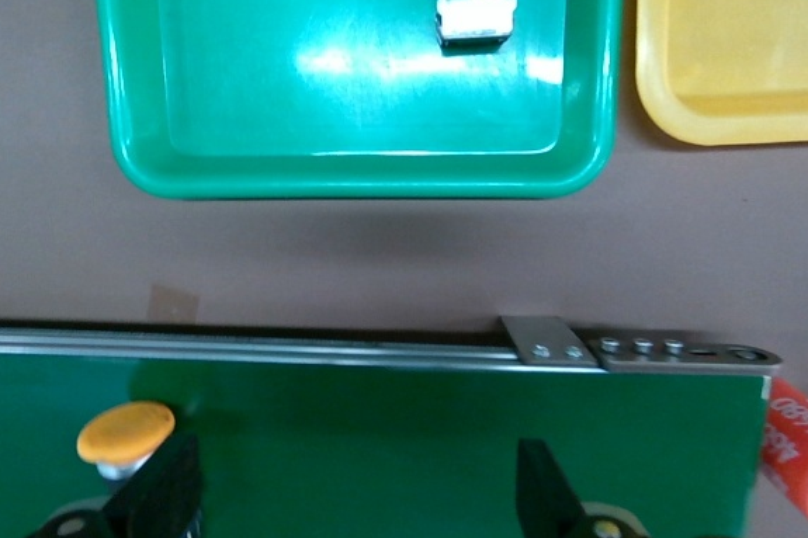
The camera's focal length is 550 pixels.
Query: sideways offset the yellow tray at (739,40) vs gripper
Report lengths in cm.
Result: right by 18.4 cm
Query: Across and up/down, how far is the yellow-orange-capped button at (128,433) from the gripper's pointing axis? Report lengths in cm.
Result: left by 10.8 cm / down by 2.8 cm
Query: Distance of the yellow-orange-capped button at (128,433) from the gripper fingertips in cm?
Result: 13.3 cm
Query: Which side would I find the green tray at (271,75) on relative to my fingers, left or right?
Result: left
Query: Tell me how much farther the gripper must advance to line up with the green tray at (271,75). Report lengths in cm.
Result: 14.3 cm
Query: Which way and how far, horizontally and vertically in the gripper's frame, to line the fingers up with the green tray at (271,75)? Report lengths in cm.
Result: left by 5.5 cm / up by 14.0 cm
